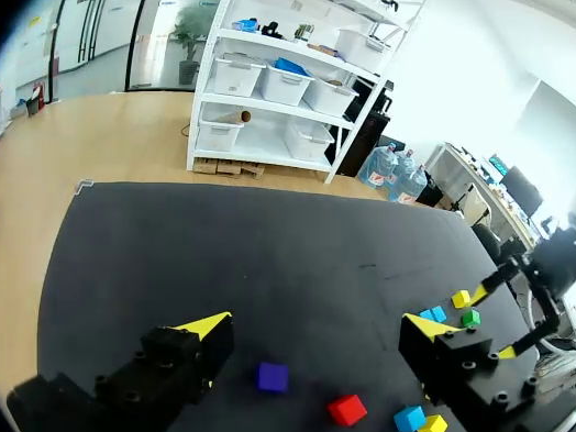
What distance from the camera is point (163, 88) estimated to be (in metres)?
2.344

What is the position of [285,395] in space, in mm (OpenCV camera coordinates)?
(-10, 202, 205)

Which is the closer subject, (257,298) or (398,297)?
(257,298)

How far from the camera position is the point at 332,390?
0.220m

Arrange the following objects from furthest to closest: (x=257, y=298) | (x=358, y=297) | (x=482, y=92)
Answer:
(x=482, y=92) → (x=358, y=297) → (x=257, y=298)

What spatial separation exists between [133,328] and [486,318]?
720 mm

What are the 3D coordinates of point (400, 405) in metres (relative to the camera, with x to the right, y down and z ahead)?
(0.150, 0.266, 0.214)

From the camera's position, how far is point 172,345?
0.198 feet

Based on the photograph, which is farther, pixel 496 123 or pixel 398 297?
pixel 496 123

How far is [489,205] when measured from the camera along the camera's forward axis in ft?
6.897

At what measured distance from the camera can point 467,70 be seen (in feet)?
5.517

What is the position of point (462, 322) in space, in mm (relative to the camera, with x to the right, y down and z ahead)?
(370, 227, 353)

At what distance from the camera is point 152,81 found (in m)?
2.235

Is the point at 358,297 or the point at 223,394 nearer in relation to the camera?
the point at 223,394

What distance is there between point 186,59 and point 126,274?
2.976 m

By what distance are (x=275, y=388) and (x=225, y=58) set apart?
1429 mm

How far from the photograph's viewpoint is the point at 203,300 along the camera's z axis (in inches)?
10.32

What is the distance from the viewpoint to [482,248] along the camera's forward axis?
0.639 meters

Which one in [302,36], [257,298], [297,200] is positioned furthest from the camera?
[302,36]

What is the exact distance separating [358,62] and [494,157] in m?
2.684

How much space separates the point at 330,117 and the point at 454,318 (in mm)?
1429

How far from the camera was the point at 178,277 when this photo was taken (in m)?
0.271

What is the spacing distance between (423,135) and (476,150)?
3.941 ft
